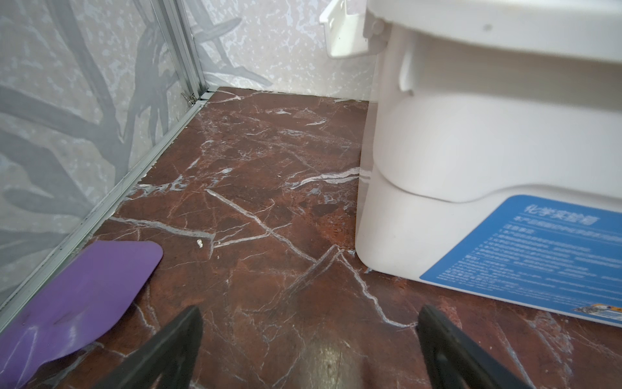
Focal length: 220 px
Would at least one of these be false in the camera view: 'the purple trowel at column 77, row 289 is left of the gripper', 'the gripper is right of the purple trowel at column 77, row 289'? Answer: no
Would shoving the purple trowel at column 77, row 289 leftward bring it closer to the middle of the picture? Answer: no
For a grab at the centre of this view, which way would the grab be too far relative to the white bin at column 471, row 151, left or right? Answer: left
